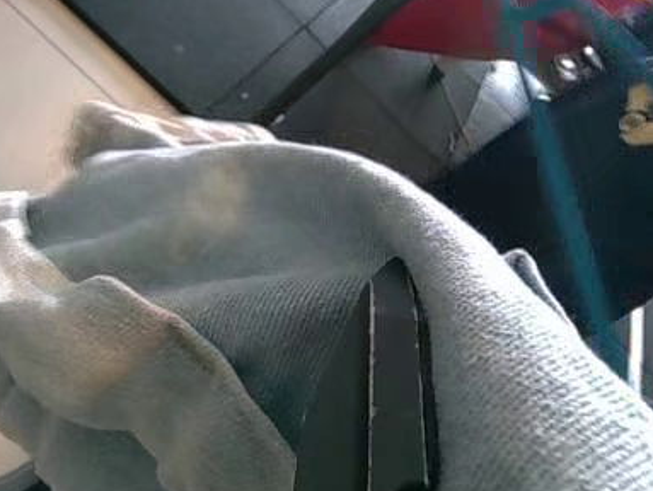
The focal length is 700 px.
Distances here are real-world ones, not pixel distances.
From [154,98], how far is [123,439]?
104.8cm

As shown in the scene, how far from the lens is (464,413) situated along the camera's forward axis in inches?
3.03

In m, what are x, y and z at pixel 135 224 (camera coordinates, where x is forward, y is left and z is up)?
(0.184, 0.049, 0.006)

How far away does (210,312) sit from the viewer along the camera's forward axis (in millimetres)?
128

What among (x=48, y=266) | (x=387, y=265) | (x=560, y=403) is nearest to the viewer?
(x=560, y=403)

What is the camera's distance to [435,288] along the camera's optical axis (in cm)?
9.5

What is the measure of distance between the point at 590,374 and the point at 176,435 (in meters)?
0.073

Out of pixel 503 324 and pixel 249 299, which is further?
pixel 249 299

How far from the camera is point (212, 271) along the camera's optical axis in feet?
0.546

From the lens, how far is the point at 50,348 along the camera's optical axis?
0.132 metres

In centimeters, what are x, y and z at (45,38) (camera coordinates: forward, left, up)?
(104.4, 42.0, 31.1)

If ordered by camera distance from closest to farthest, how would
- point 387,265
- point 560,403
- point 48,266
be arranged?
point 560,403, point 387,265, point 48,266

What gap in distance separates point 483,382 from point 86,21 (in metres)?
1.160

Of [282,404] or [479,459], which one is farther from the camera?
[282,404]

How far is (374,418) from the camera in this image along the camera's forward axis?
7.9 cm

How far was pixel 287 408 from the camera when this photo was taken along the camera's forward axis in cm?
12.0

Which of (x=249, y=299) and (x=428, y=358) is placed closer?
(x=428, y=358)

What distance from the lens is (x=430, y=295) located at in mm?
95

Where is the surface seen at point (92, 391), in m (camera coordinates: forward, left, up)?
(0.129, 0.041, -0.025)

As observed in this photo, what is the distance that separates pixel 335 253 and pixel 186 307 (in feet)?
0.096

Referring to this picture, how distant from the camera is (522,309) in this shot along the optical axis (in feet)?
0.282

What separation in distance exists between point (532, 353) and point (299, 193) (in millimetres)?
70
